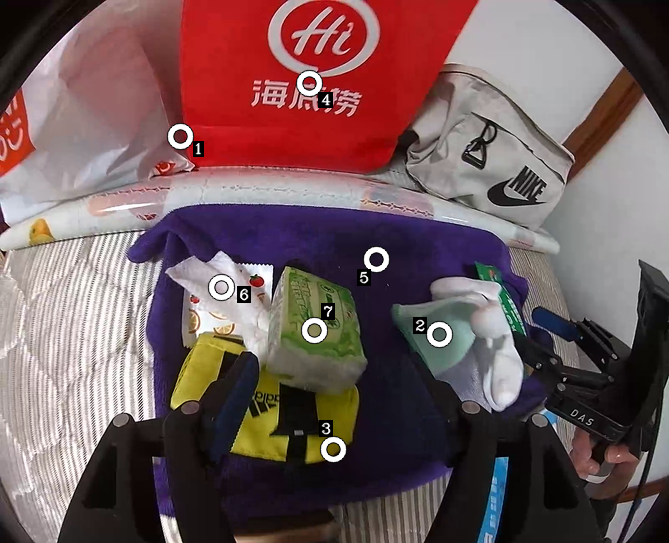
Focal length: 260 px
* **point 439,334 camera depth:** 188 millimeters
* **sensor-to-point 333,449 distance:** 126 millimeters
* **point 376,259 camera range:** 228 millimeters
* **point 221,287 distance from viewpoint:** 157 millimeters
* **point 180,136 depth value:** 194 millimeters
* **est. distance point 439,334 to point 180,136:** 308 millimeters
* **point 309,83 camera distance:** 165 millimeters
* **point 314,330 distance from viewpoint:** 131 millimeters
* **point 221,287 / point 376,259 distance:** 135 millimeters
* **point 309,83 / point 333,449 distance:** 268 millimeters
